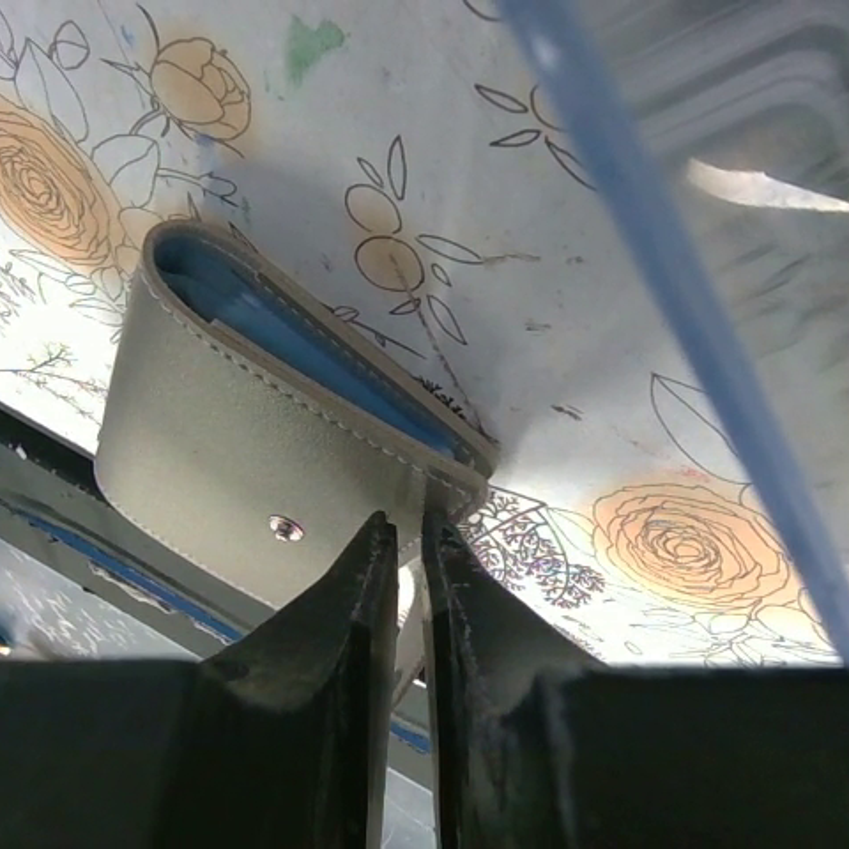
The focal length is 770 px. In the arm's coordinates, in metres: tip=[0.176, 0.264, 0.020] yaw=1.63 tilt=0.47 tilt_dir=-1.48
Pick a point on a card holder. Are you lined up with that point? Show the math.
Card holder: pixel (276, 434)
Where the gripper would land: (414, 517)
Gap right in the image ≈ -0.028 m
Gap up in the image ≈ 0.014 m
Image right, in the arm's axes = (cos(yaw), sin(yaw)) = (cos(1.63), sin(1.63)) = (-0.059, 0.998)
Image up, in the arm's axes = (-sin(yaw), cos(yaw)) = (-0.998, -0.059)
Move = gap right × image right + gap up × image up = -0.028 × (-0.059, 0.998) + 0.014 × (-0.998, -0.059) = (-0.012, -0.029) m
New position = tip + move = (0.176, 0.264) + (-0.012, -0.029) = (0.164, 0.235) m
Length of the move = √((-0.012)² + (-0.029)²) = 0.031 m
Lined up (within 0.02 m)? 0.031 ≥ 0.02, so no
